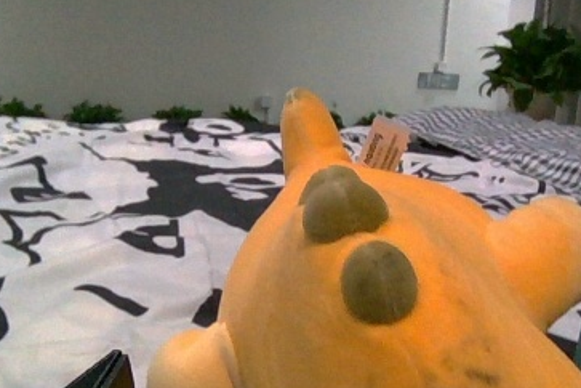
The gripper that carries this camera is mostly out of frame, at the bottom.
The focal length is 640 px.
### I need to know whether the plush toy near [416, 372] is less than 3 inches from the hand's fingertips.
Yes

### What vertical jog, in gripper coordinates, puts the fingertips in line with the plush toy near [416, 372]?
Down: 0.9 inches

